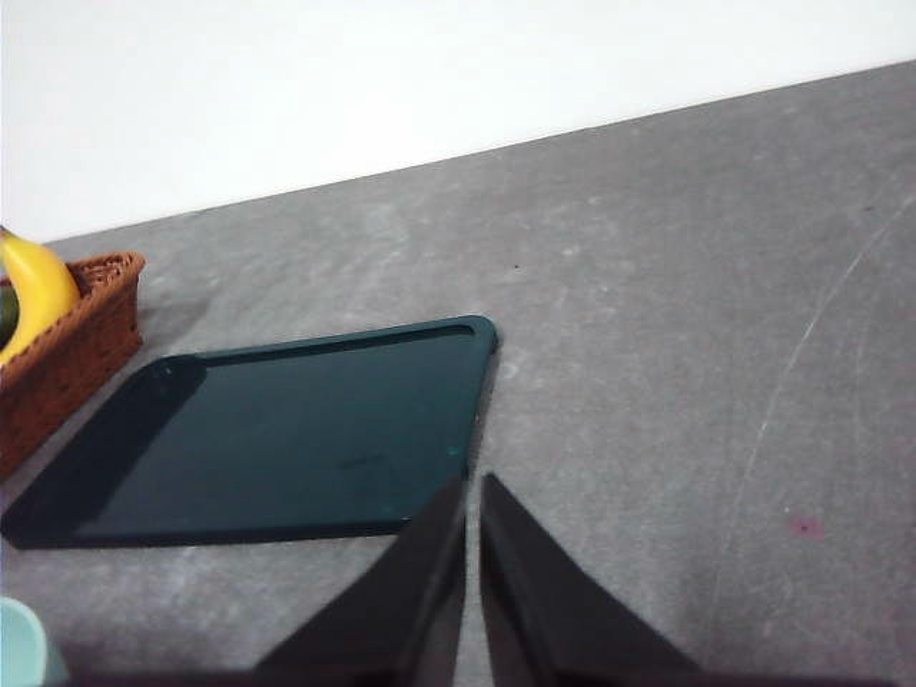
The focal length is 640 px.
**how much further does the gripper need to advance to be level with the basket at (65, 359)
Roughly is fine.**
about 12 in

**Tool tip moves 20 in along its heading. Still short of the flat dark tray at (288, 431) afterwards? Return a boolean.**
false

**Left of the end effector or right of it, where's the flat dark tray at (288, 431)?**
left

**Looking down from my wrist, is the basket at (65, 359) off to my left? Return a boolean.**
true

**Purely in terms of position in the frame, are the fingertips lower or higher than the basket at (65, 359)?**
lower

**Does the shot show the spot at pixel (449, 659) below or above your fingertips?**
below

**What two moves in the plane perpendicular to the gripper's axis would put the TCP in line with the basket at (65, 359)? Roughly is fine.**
left 11 in, down 4 in

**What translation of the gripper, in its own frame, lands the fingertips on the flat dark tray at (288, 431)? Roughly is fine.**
left 4 in, down 4 in, forward 9 in

